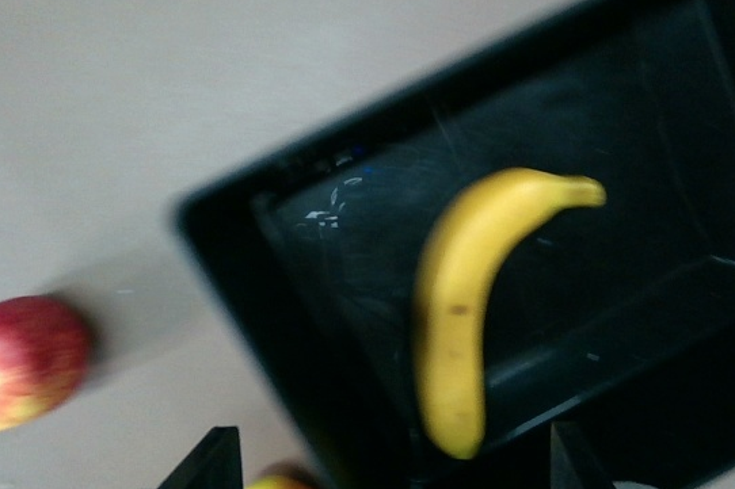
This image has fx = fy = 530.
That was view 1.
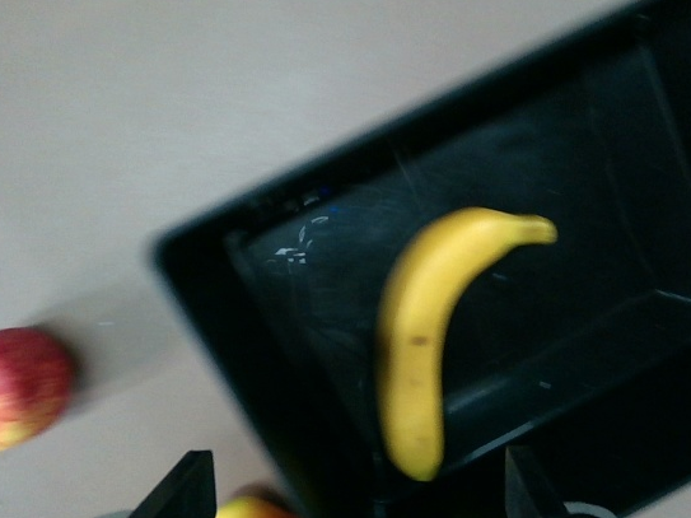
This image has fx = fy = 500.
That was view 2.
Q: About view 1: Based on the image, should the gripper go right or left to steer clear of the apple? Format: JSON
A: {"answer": "right"}
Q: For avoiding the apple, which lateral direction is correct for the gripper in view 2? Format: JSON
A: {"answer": "right"}
